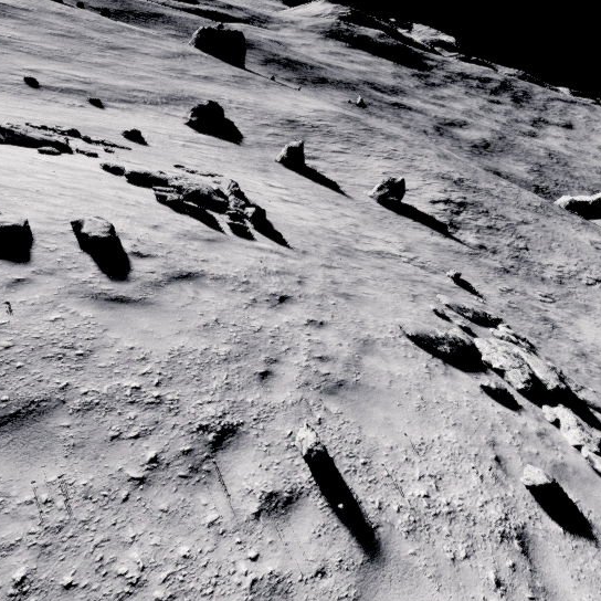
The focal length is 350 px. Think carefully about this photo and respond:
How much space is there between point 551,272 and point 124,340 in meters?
30.2

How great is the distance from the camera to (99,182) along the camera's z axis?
36.7 feet

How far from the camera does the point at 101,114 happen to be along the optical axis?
30021 mm

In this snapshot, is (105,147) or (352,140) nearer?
(105,147)

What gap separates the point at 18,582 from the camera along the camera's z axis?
110 inches

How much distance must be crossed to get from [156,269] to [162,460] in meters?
4.44

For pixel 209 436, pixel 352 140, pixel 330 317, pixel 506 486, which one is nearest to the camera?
pixel 209 436

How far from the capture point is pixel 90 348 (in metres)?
4.91

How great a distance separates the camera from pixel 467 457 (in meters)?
5.70

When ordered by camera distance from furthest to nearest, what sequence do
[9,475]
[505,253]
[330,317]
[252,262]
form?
[505,253] > [252,262] > [330,317] > [9,475]

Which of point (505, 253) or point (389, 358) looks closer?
point (389, 358)

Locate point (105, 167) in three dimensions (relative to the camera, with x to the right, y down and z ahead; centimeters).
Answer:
(-733, -503, 1326)

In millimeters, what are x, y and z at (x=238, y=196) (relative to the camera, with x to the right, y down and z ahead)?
(-2643, -4457, 14955)

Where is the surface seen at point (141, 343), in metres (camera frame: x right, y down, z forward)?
(-2.38, 0.63, 5.35)

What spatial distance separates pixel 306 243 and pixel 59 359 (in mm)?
9714

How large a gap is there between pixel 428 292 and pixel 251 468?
437 inches

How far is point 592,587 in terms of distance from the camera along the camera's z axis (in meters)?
4.42

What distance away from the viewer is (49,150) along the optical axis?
43.2 ft

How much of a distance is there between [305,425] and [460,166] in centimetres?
5629

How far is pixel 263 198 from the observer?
717 inches

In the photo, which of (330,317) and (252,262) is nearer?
(330,317)

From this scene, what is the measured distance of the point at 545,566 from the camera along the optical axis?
4.43 metres

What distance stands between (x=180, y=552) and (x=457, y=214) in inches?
1326
